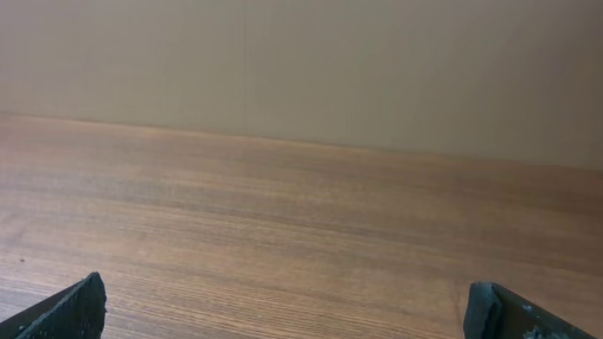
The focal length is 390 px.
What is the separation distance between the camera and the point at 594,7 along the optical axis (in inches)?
19.27

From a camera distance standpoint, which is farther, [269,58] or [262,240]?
[269,58]

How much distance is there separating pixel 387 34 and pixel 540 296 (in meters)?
0.376

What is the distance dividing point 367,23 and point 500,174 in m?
0.286

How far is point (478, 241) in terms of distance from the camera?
413 mm

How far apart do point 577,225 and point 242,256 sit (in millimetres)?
378

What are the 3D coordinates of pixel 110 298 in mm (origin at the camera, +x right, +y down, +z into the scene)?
(-164, 111, 327)

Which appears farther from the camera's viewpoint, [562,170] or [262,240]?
[562,170]

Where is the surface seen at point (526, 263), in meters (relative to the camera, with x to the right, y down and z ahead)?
(0.222, 0.093, 0.385)

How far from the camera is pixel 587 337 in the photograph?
68 millimetres

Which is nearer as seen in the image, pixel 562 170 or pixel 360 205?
pixel 360 205

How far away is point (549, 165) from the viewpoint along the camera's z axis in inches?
22.87

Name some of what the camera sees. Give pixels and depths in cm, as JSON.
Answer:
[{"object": "plain wall", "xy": [296, 29], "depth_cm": 56.5}]

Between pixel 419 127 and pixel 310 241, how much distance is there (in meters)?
0.293

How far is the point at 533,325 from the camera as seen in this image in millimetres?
75

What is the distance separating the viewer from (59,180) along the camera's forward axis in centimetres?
49.8

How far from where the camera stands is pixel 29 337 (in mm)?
67

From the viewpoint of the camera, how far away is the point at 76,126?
26.09 inches
